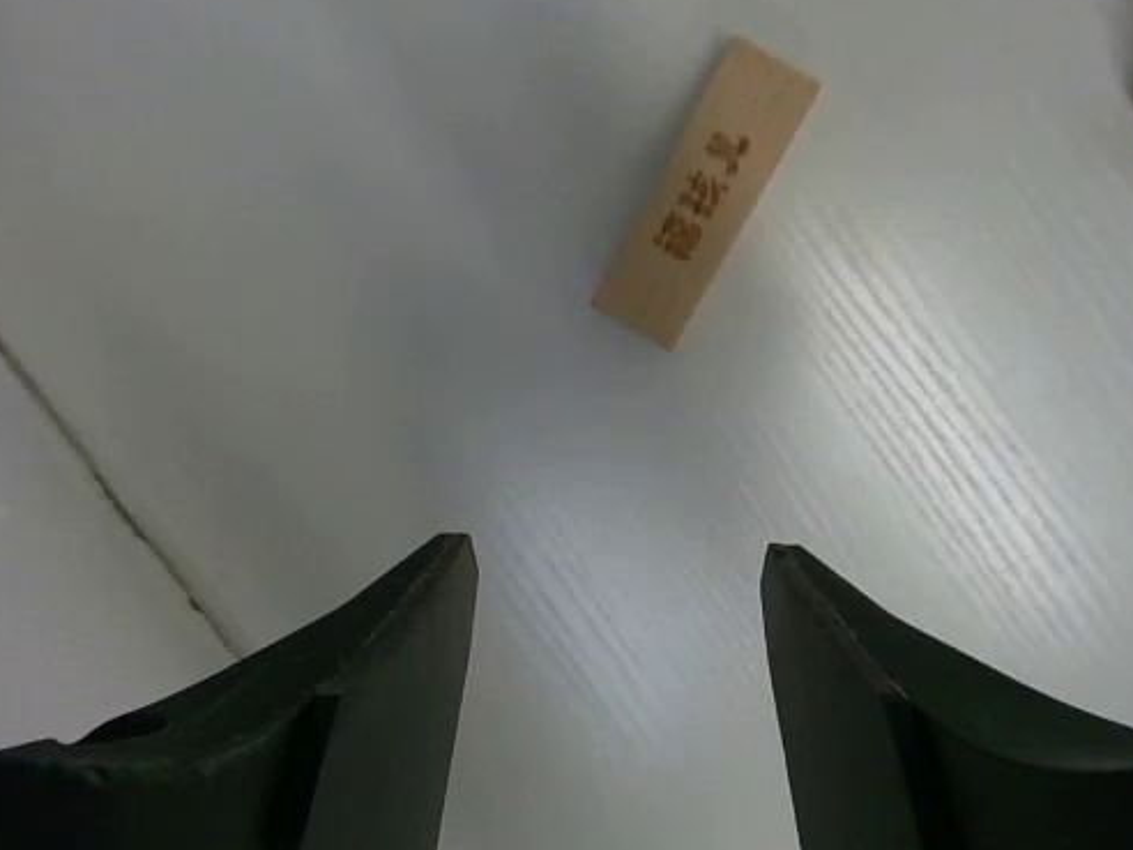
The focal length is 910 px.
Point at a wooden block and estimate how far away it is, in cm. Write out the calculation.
Location: (756, 102)
Endpoints: (630, 325), (777, 61)
Span in the image = sqrt((777 - 630)^2 + (325 - 61)^2) = 302 px
Physical span ≈ 7.2 cm
Distance = focal length * physical span / span in the image = 910 * 7.2 / 302 = 21.7 cm
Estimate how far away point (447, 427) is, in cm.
25.6
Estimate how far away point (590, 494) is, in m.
0.256
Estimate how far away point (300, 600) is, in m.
0.273
